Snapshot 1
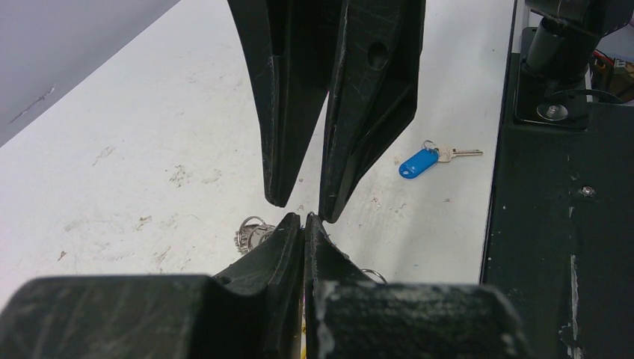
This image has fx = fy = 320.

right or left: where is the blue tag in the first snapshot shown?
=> right
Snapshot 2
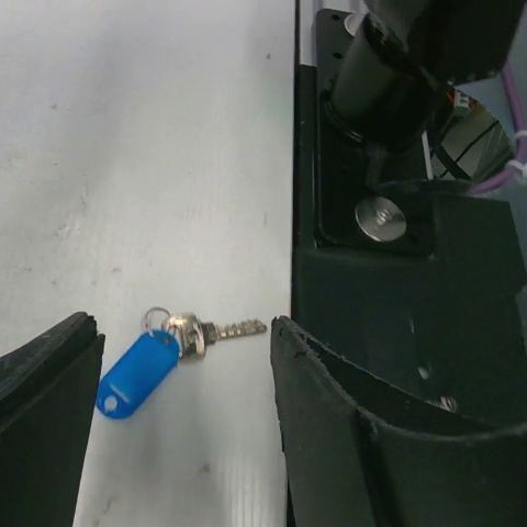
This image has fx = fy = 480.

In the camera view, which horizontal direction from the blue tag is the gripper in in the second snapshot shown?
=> right
